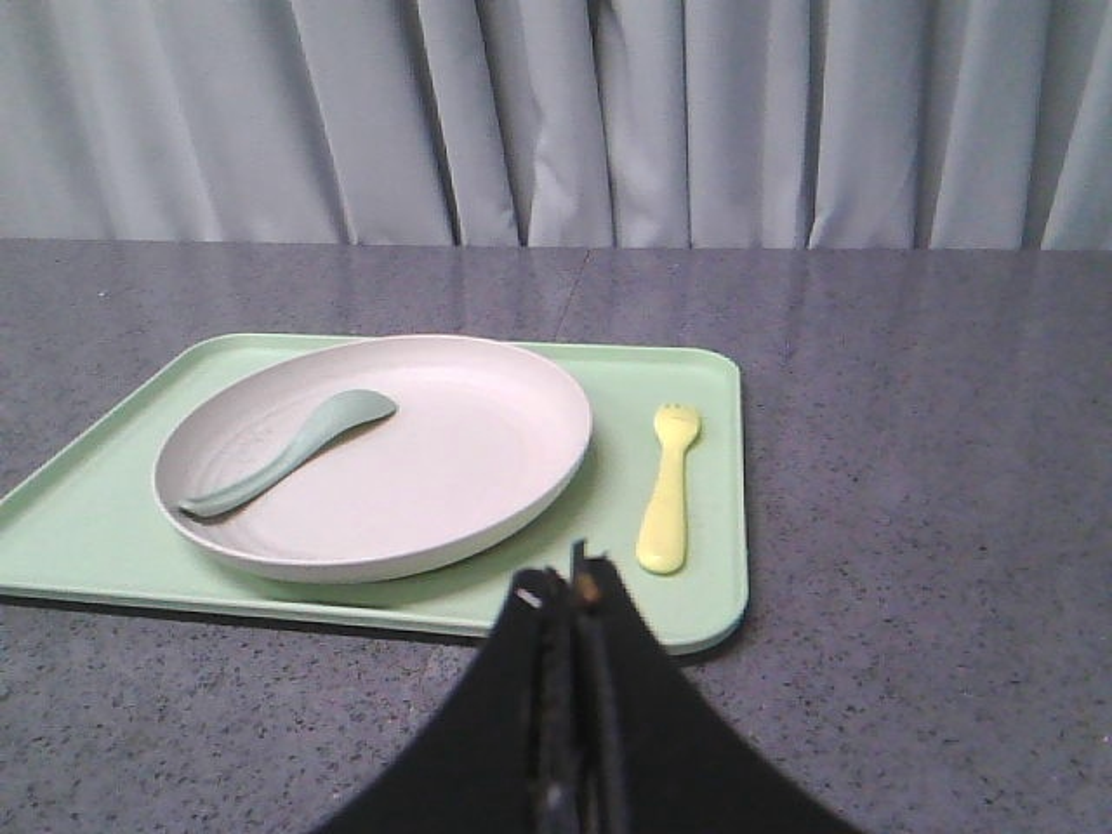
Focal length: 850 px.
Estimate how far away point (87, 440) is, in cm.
50.3
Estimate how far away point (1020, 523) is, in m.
0.410
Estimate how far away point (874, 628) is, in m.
0.356
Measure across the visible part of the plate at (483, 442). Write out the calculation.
True span ~ 21.7 cm
Opposite edges: (161, 507), (590, 412)
Span in the image = sqrt((590 - 161)**2 + (507 - 412)**2) = 439 px
